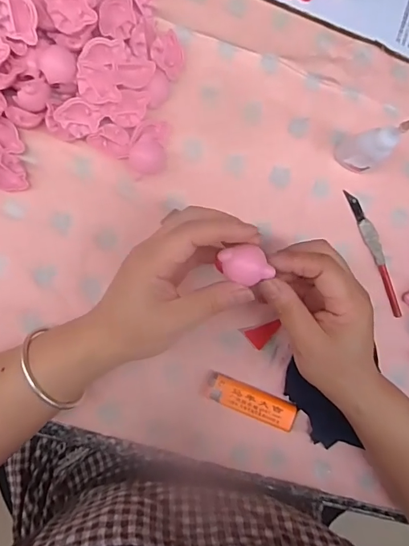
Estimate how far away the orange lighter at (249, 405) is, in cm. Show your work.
Edges: (206, 382), (295, 419)
Actual size across the line of sight: about 8.1 cm
Size in the image = sqrt((295 - 206)^2 + (419 - 382)^2) = 96 px
Focal length: about 430 px
Depth = focal length * actual size / size in the image = 430 * 8.1 / 96 = 36.3 cm
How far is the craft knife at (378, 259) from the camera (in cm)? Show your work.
Edges: (351, 194), (401, 317)
Actual size across the line of sight: about 11.9 cm
Size in the image = sqrt((401 - 351)^2 + (317 - 194)^2) = 133 px
Depth = focal length * actual size / size in the image = 430 * 11.9 / 133 = 38.5 cm
